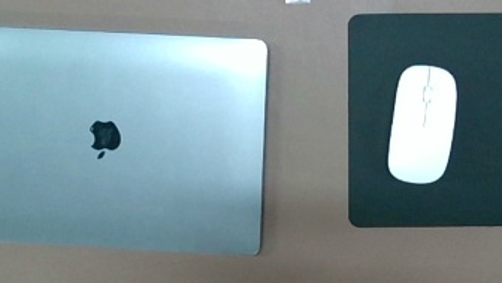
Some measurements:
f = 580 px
Prompt: which is smaller irl, the mouse @ (426, 95) or the laptop @ (97, 137)
Response: the mouse

Prompt: in this photo, which way does the laptop @ (97, 137) have to slide to end up at the mouse @ (426, 95): right or left?
Response: right

